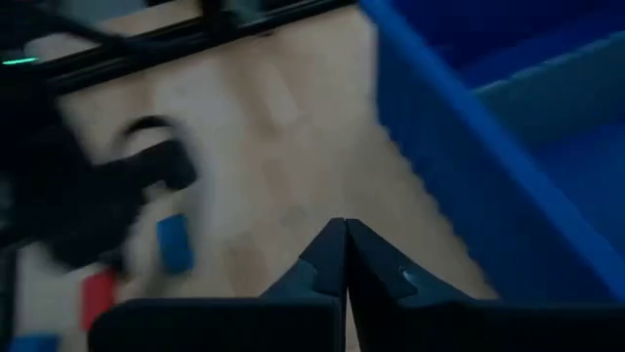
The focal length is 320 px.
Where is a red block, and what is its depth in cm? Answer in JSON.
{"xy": [99, 284], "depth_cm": 36.5}
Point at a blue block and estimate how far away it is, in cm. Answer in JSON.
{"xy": [177, 254], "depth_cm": 36.7}
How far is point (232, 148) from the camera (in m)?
0.474
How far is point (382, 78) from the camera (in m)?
0.400
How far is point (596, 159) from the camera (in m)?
0.402
